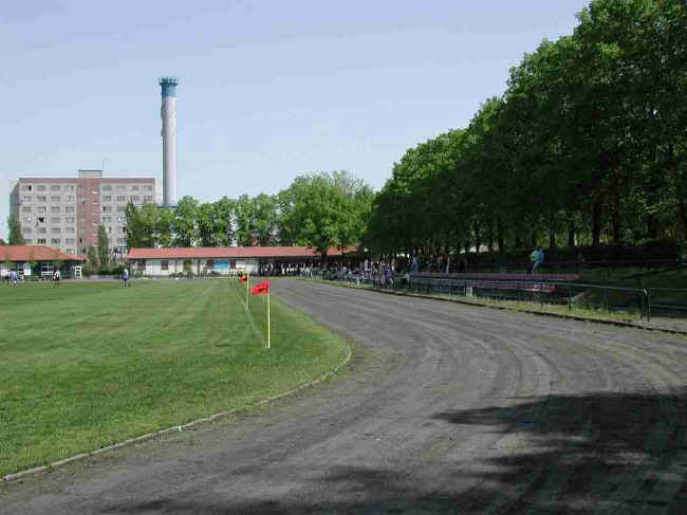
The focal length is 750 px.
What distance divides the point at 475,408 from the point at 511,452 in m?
2.36

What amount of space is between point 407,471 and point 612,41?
3683 cm

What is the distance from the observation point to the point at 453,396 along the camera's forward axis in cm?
1095

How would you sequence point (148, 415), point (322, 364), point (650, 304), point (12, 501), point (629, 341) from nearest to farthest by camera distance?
point (12, 501)
point (148, 415)
point (322, 364)
point (629, 341)
point (650, 304)

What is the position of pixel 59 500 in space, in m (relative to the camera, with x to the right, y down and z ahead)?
(-2.45, 2.10, 6.46)

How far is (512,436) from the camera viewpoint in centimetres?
820

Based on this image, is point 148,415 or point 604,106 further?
point 604,106

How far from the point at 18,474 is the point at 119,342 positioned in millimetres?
12289

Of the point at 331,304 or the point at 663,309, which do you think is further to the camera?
the point at 331,304

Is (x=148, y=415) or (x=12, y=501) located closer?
(x=12, y=501)

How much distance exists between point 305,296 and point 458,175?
18.7m

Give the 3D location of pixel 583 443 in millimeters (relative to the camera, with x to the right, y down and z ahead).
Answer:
(2504, 1937, 7773)

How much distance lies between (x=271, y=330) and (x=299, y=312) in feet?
30.6

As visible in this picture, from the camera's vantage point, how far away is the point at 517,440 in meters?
8.00

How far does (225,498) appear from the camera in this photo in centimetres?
628

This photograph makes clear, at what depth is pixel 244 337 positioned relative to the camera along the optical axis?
66.5ft

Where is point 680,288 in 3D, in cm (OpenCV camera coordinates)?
(1068, 97, 2369)

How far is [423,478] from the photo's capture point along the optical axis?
668 centimetres

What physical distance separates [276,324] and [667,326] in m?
11.9

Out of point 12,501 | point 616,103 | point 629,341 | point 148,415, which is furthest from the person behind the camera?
point 616,103

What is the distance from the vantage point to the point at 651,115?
1379 inches

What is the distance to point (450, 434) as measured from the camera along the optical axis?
841cm

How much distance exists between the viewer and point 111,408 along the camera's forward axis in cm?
1038
